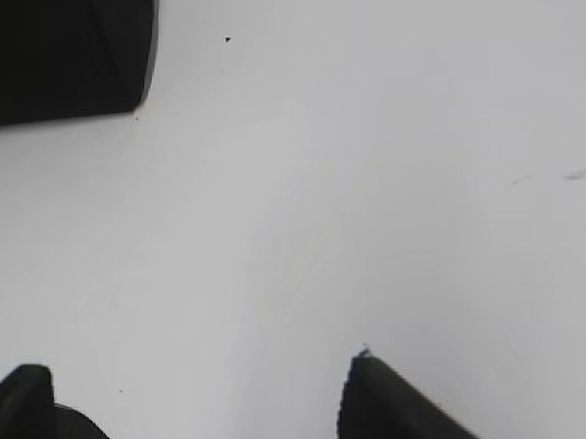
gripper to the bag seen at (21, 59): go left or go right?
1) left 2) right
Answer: 1
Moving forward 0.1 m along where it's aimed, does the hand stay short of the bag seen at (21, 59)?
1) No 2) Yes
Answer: 2
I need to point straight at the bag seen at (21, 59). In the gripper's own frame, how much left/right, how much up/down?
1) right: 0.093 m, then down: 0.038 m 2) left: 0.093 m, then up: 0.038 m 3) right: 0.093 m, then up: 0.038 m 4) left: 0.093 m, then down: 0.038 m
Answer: 2
